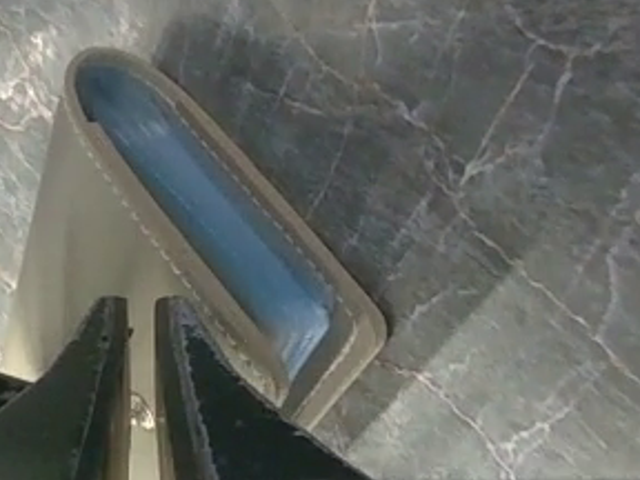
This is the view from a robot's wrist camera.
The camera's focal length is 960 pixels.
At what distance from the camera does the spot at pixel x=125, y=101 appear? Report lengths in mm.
Depth: 178 millimetres.
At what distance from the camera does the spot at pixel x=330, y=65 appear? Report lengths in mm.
Depth: 154 millimetres.
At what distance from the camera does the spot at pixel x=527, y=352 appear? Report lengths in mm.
Depth: 148 millimetres.
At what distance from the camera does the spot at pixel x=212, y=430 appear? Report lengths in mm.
Depth: 91 millimetres.
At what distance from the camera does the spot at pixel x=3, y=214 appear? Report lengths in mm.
Depth: 246 millimetres.
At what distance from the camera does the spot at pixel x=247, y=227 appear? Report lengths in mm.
Depth: 169 millimetres.
